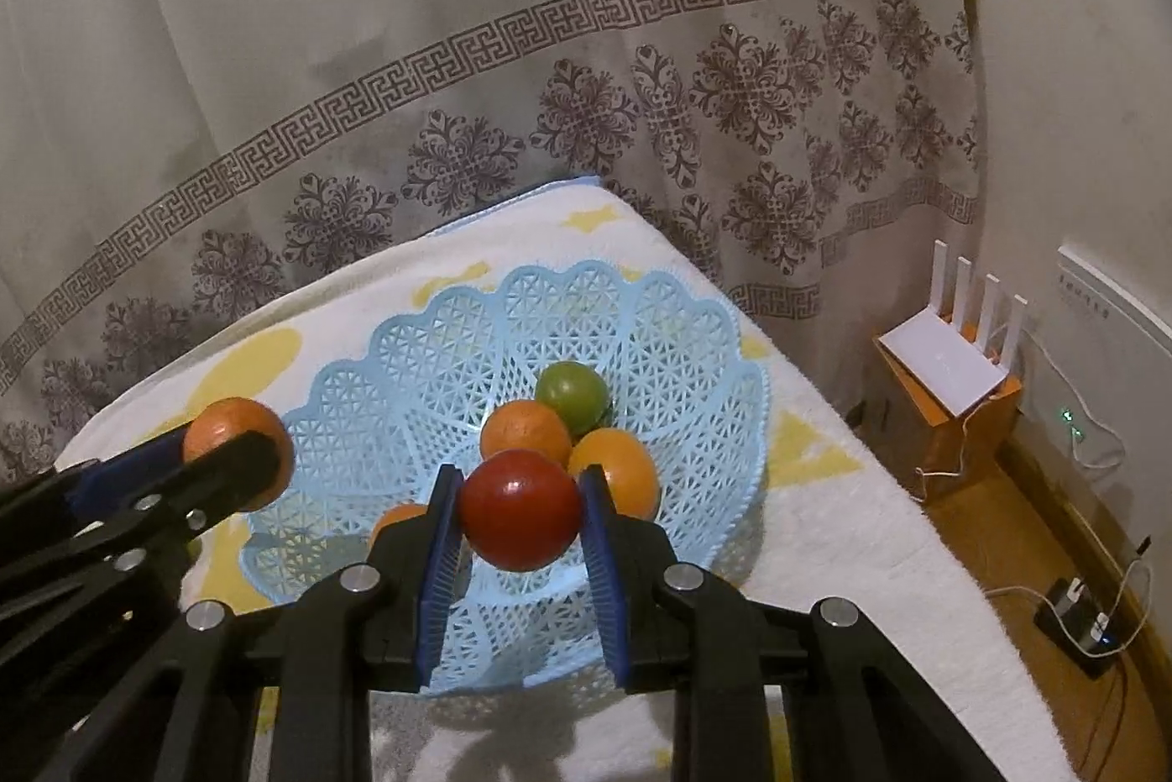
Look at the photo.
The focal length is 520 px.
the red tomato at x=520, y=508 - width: 2.7cm
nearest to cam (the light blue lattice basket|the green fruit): The green fruit
